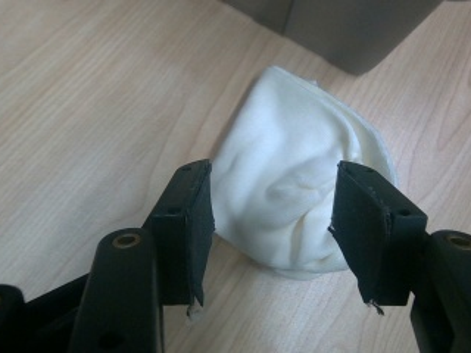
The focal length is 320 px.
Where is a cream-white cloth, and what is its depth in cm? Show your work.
Location: (298, 133)
Opposite edges: (254, 258), (340, 104)
Span in the image = sqrt((340 - 254)**2 + (258 - 104)**2) = 176 px
Physical span ~ 8.3 cm
Depth = focal length * physical span / span in the image = 320 * 8.3 / 176 = 15.1 cm
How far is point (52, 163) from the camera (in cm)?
15.9
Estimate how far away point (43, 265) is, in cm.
14.9
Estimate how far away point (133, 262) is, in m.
0.064
